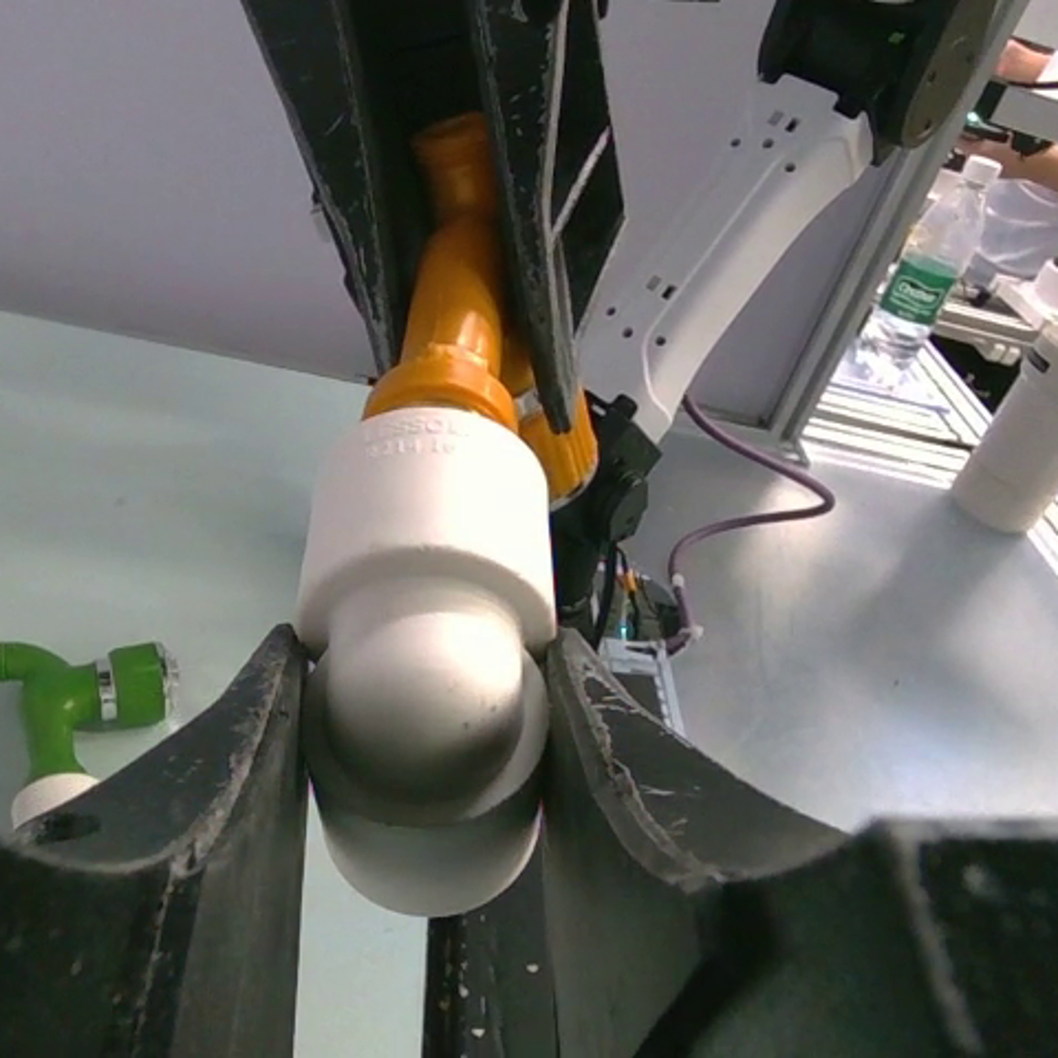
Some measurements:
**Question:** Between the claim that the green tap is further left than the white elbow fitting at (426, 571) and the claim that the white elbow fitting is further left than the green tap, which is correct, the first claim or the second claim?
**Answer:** the first claim

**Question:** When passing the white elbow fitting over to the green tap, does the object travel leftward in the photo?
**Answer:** yes

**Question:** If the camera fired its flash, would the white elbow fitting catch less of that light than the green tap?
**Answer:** no

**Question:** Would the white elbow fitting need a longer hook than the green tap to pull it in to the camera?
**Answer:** no

